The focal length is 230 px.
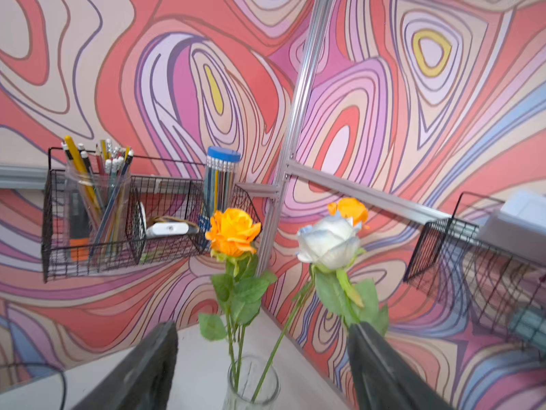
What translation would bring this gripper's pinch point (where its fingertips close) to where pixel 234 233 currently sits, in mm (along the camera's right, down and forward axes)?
(-49, -16, 199)

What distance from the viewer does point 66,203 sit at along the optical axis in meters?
0.349

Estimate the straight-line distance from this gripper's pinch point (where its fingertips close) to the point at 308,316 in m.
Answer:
0.653

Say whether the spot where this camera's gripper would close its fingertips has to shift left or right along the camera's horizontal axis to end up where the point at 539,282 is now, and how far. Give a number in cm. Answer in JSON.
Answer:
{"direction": "right", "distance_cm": 40.9}

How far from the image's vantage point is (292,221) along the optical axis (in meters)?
0.737

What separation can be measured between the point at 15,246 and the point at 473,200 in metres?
0.821

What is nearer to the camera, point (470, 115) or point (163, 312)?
point (470, 115)

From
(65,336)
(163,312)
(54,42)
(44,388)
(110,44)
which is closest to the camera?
(54,42)

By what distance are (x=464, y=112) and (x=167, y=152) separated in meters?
0.595

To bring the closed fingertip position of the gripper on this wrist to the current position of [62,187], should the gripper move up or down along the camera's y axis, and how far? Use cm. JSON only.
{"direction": "up", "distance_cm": 7.9}

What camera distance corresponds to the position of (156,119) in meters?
0.470

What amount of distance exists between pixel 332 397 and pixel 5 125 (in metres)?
0.814

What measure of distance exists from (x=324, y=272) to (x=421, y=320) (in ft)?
1.227

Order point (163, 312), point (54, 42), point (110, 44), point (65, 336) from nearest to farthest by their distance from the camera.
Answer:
point (54, 42) → point (110, 44) → point (65, 336) → point (163, 312)

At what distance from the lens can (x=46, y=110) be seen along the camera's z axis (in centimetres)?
36.6

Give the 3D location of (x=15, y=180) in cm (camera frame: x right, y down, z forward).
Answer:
(-40.6, -3.6, 35.0)

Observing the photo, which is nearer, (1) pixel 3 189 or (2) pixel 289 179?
(1) pixel 3 189

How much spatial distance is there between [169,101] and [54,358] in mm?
580

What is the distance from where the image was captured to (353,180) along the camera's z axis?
22.97 inches

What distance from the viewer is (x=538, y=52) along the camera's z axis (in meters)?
0.367

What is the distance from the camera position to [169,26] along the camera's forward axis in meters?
0.433

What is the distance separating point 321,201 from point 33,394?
28.06 inches

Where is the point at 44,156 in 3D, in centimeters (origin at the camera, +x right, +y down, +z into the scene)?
(-39.1, -7.6, 38.0)

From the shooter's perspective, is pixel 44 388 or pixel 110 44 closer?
pixel 110 44

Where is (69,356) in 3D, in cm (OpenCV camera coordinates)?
(-46.3, 32.1, 50.9)

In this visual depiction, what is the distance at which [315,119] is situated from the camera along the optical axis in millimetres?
667

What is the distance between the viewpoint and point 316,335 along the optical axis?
66.0cm
